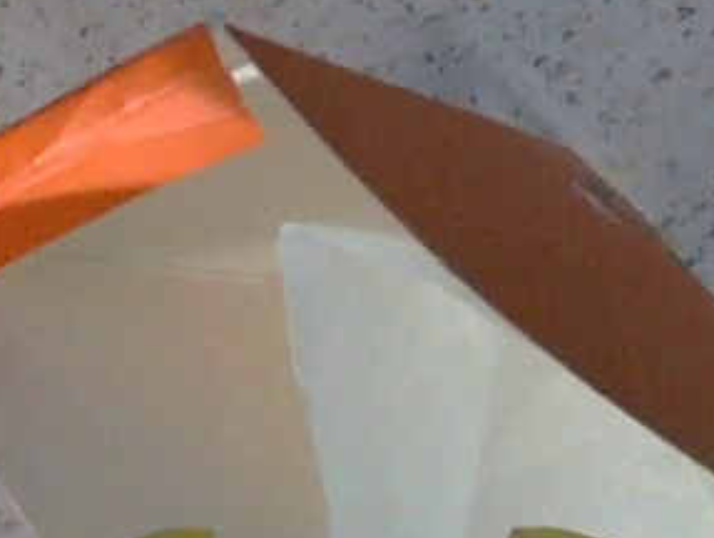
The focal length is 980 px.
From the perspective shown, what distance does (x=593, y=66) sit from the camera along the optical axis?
0.21m

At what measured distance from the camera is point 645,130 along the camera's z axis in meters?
0.21

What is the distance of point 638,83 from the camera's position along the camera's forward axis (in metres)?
0.21

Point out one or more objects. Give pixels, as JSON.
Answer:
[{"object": "folded white coffee filter", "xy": [481, 467]}]

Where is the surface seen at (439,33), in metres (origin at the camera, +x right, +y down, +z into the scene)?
(0.019, -0.055, 0.227)

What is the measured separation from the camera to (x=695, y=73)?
0.20 metres

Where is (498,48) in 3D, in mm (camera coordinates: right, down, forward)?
(32, -50, 221)

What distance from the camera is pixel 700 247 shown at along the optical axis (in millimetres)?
199

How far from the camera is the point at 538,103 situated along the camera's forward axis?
21.6cm

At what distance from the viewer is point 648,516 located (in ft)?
0.60

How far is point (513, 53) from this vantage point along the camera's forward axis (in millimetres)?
220
